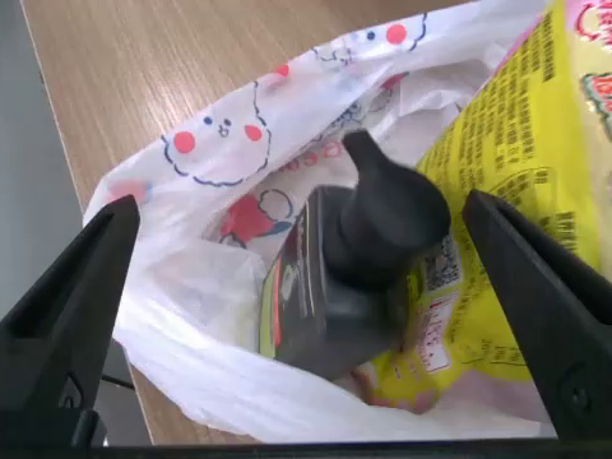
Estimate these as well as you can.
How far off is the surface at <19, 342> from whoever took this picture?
Depth: 7.0 centimeters.
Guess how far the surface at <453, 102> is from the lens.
The depth is 34.9 centimeters.
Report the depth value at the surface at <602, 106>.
Close to 12.1 centimeters.
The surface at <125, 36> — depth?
The surface at <125, 36> sits about 36.9 centimeters away.
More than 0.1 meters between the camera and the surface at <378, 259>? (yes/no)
yes
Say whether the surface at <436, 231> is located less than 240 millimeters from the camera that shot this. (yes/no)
yes
